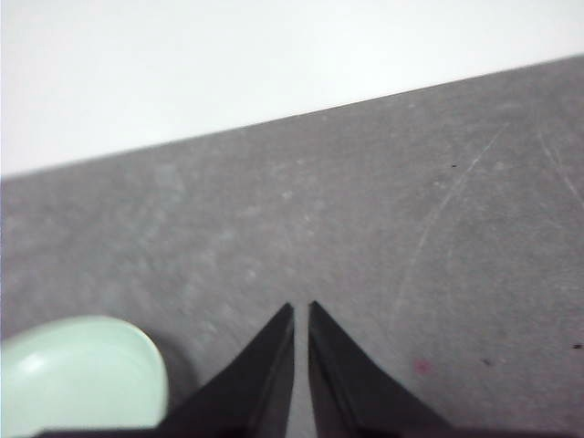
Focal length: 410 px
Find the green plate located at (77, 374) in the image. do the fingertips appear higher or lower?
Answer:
higher
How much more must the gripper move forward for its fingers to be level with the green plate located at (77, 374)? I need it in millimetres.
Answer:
140 mm
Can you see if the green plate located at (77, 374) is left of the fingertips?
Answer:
yes
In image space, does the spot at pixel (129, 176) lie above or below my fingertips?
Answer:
above
